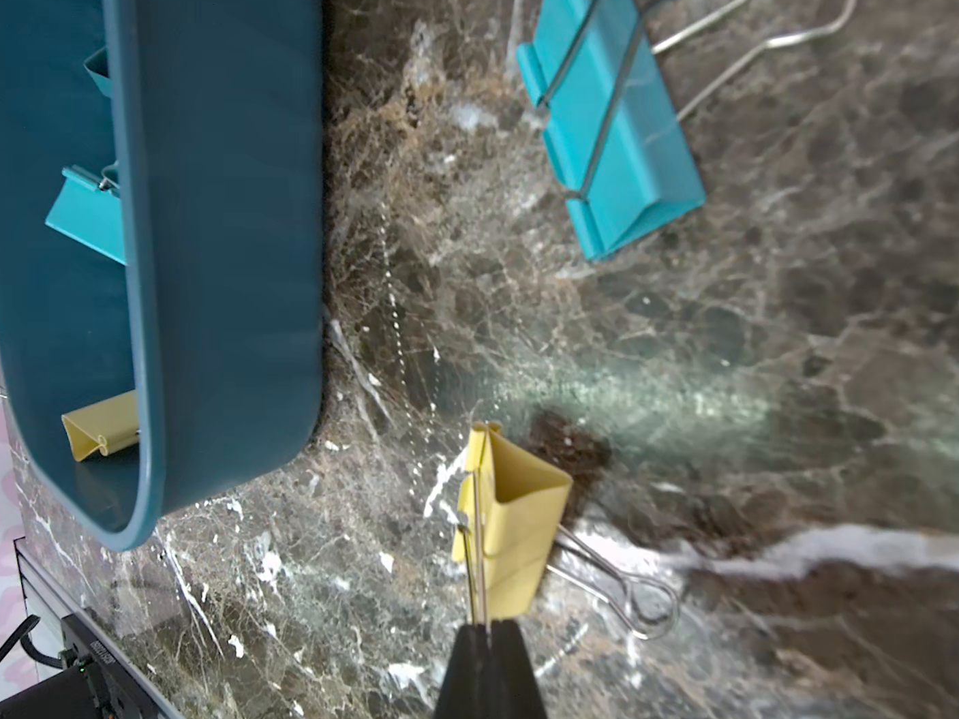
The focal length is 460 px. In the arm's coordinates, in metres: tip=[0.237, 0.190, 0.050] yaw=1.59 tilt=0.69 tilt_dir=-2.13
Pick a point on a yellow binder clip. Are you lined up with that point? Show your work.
Yellow binder clip: pixel (514, 518)
Where the gripper would land if it went straight down: (568, 568)
Gap right in the image: about -0.004 m
Gap up in the image: about 0.020 m
Image right, in the arm's axes = (cos(yaw), sin(yaw)) = (cos(1.59), sin(1.59)) = (-0.019, 1.000)
Image up, in the arm's axes = (-sin(yaw), cos(yaw)) = (-1.000, -0.019)
Move = gap right * image right + gap up * image up = -0.004 * (-0.019, 1.000) + 0.020 * (-1.000, -0.019) = (-0.020, -0.004) m
New position = tip + move = (0.237, 0.190) + (-0.020, -0.004) = (0.217, 0.186) m
Distance to move = sqrt((-0.020)^2 + (-0.004)^2) = 0.02040 m
Lined up (within 0.02 m)? 0.02040 >= 0.02, so no
